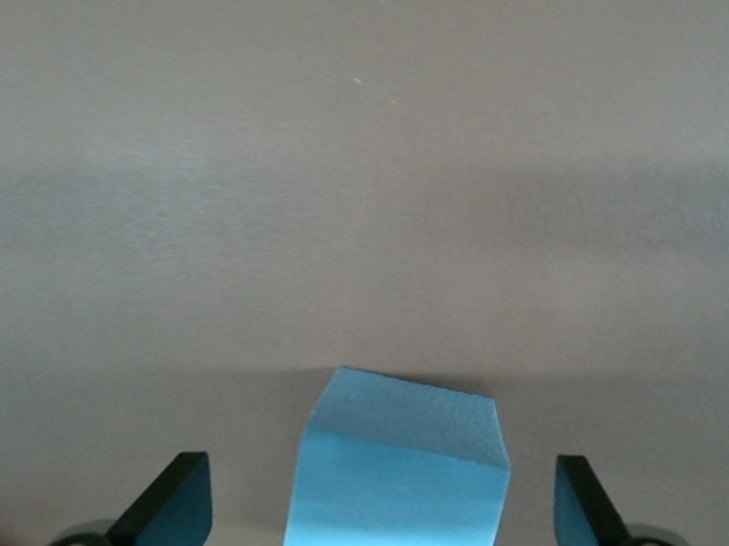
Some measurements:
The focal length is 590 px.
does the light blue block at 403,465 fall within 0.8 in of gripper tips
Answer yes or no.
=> Yes.
